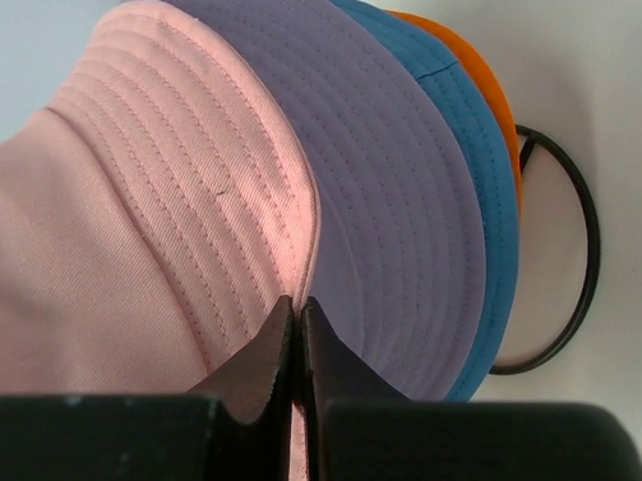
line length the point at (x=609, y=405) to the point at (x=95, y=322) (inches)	8.5
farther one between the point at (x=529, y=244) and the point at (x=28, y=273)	point at (x=529, y=244)
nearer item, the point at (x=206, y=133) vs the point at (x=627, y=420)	point at (x=206, y=133)
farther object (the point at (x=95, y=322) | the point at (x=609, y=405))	point at (x=609, y=405)
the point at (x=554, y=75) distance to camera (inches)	9.9
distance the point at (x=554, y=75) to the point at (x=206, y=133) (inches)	7.4
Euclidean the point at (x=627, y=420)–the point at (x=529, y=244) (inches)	3.6
